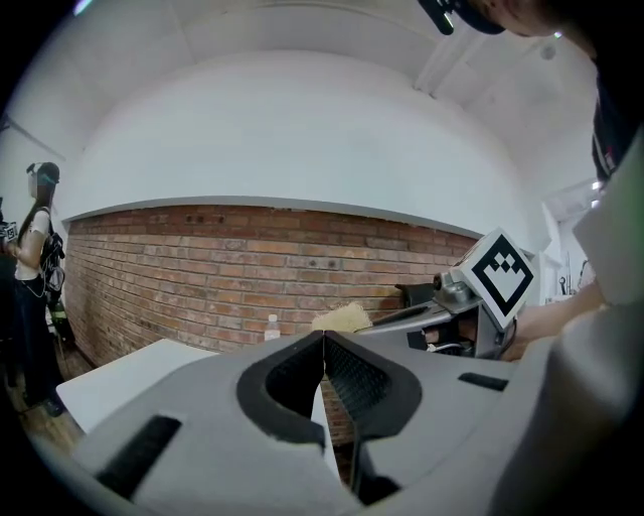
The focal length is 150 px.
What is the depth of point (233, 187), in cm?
51.0
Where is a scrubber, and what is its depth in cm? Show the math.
Pixel: (342, 316)
Edge pixels: (313, 330), (367, 312)
Span in the image = sqrt((367 - 313)^2 + (330 - 312)^2) = 57 px
Physical span ≈ 6.5 cm
Depth = focal length * physical span / span in the image = 150 * 6.5 / 57 = 17.1 cm
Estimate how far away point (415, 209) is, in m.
0.600
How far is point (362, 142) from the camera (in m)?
0.588
